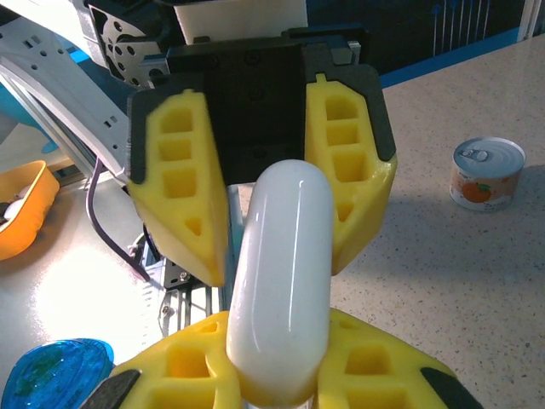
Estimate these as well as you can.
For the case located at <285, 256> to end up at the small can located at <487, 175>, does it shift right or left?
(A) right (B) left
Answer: (A) right
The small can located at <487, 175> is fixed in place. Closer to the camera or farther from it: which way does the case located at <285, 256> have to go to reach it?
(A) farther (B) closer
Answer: (A) farther
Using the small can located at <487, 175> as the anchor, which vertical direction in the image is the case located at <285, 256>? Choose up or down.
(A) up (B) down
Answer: (B) down
